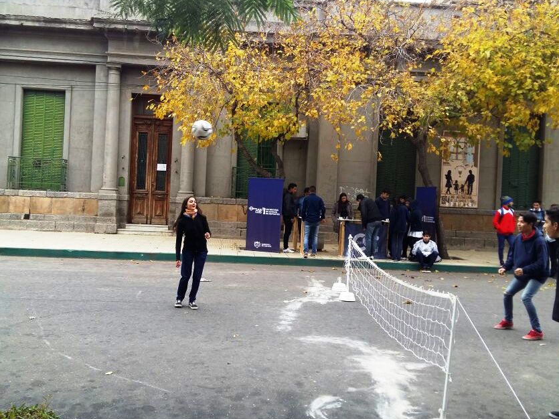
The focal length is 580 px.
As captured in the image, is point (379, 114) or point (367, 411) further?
point (379, 114)

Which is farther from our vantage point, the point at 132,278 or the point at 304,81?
the point at 304,81

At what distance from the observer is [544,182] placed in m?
20.1

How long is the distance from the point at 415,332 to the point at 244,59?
33.7ft

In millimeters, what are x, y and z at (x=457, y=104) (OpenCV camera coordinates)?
(4655, -2739, 15377)

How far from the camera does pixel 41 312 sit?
315 inches

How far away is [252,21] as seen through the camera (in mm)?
4134

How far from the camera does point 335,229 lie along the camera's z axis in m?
18.7

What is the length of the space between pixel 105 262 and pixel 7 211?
7267mm

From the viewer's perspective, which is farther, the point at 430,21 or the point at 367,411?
the point at 430,21

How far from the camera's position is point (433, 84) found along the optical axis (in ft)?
51.0

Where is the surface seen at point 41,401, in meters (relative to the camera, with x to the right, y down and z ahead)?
(-1.96, 1.59, 4.78)

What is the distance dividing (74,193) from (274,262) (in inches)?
324

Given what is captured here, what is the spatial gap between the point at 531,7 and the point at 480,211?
271 inches

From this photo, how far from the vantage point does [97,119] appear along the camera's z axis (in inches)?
772

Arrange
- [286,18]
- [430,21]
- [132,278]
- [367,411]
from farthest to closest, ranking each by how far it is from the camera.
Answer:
[430,21] > [132,278] > [367,411] > [286,18]

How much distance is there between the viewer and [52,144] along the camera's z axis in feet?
65.4

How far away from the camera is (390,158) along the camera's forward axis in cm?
2049

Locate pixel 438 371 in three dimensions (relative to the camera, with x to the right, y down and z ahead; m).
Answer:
(1.64, 1.68, 6.09)

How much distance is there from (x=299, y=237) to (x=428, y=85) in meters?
6.02

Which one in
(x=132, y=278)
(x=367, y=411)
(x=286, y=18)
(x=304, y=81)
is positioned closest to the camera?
(x=286, y=18)

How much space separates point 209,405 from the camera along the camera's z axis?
4.85 meters

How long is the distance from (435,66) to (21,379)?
17.0 meters
